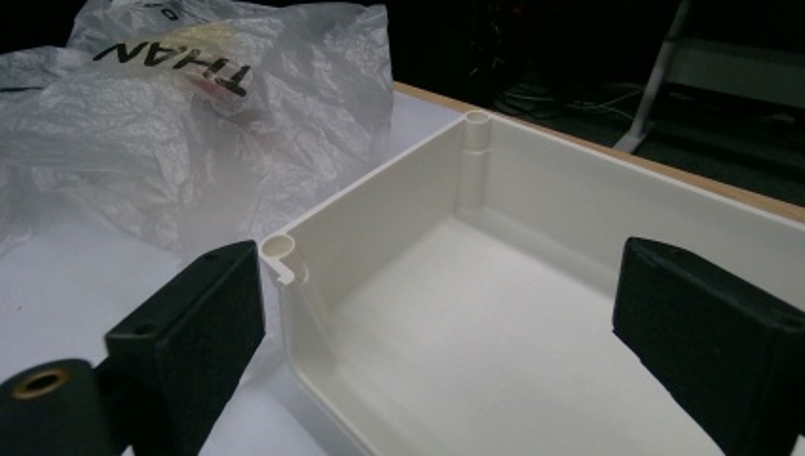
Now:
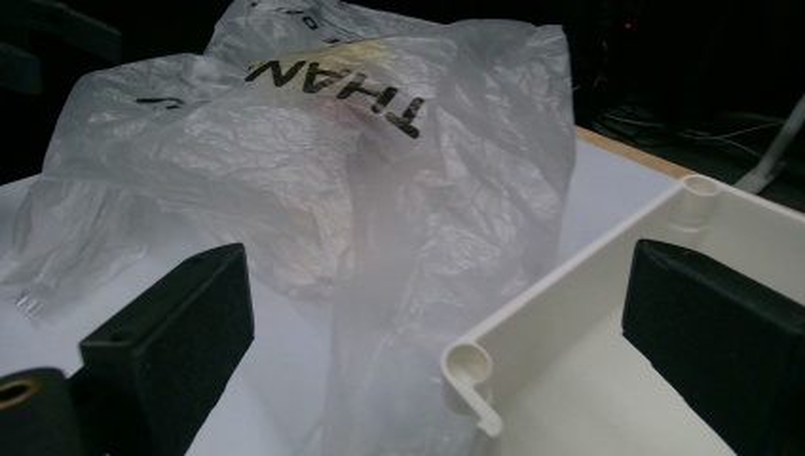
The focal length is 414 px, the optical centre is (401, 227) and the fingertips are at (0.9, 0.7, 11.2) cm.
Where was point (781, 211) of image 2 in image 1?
[542, 134]
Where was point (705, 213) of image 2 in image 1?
[484, 138]
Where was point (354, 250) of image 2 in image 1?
[193, 181]
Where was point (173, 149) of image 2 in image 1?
[31, 120]
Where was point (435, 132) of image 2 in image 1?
[262, 91]
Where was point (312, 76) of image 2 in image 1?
[153, 53]
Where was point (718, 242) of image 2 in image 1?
[502, 162]
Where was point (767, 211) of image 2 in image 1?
[530, 134]
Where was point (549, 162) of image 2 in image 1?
[364, 110]
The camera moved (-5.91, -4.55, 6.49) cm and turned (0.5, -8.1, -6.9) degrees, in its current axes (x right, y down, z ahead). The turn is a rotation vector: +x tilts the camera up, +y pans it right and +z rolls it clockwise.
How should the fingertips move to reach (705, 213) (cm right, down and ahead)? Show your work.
Match in image 1: (484, 138)
Lens distortion: small
With the camera's turn undone = (484, 138) rotated by (-0.5, 8.1, 6.9) degrees = (557, 153)
Shift in x = 557 − 705 = -148 px
Pixels from centre = 557 − 401 = 156 px
Depth = (focal length × move right − pixels from centre × move ahead) ÷ shift = (414 × (-5.91) − 156 × 6.49) ÷ (-148) = (-2446.74 − 1012.44) ÷ (-148) = -3459.18 ÷ (-148) = 23.4 cm
Right of the camera = (x − centre x) × depth ÷ focal length = (705 − 401) × 23.4 ÷ 414 = 17.2 cm
Down from the camera = (y − centre y) × depth ÷ focal length = (213 − 227) × 23.4 ÷ 414 = -0.8 cm
Offset = (right, down, depth) − fingertips = (17.2, -0.8, 23.4) − (0.9, 0.7, 11.2) = (16.3, -1.5, 12.2) cm
Would closing now pinch that exact spot? no
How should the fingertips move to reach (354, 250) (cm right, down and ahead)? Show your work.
Match in image 1: (193, 181)
Lens distortion: small
With the camera's turn undone = (193, 181) rotated by (-0.5, 8.1, 6.9) degrees = (268, 167)
Shift in x = 268 − 354 = -86 px
Pixels from centre = 268 − 401 = -133 px
Depth = (focal length × move right − pixels from centre × move ahead) ÷ shift = (414 × (-5.91) − (-133) × 6.49) ÷ (-86) = (-2446.74 − (-863.17)) ÷ (-86) = -1583.57 ÷ (-86) = 18.4 cm
Right of the camera = (x − centre x) × depth ÷ focal length = (354 − 401) × 18.4 ÷ 414 = -2.1 cm
Down from the camera = (y − centre y) × depth ÷ focal length = (250 − 227) × 18.4 ÷ 414 = 1.0 cm
Offset = (right, down, depth) − fingertips = (-2.1, 1.0, 18.4) − (0.9, 0.7, 11.2) = (-3.0, 0.3, 7.2) cm
Would closing now pinch that exact spot? no
